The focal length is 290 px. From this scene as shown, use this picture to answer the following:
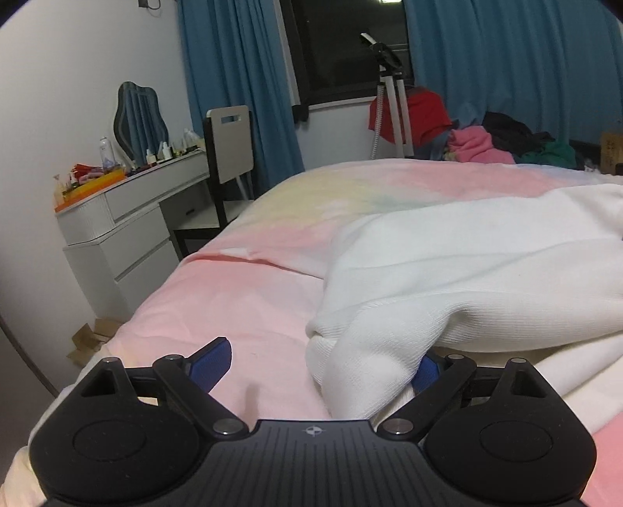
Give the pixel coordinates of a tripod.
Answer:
[389,85]

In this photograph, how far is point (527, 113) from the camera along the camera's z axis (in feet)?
4.009

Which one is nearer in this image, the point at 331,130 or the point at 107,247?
the point at 107,247

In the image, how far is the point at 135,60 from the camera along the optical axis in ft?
4.266

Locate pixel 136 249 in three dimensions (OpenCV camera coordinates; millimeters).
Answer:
(-758, -99, 1070)

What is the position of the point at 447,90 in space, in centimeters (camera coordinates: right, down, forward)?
(76.7, -105.5, 132.2)

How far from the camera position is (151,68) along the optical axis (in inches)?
57.15

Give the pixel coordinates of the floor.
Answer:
[18, 383]

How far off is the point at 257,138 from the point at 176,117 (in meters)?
0.691

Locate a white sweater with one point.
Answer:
(467, 273)

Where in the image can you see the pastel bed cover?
(252,304)

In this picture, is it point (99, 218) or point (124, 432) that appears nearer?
point (124, 432)

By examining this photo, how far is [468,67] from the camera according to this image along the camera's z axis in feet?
4.014

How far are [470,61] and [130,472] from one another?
1.977 metres

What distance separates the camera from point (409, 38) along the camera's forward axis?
1.248 m

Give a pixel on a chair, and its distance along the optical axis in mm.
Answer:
(229,155), 1347 mm

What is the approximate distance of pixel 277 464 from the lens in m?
0.050

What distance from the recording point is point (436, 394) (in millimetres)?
75

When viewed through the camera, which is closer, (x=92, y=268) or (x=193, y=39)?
(x=92, y=268)

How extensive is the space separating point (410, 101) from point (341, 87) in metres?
0.627

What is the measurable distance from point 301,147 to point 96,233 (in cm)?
142.5

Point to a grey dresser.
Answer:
(128, 218)

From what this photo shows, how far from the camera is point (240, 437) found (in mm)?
59
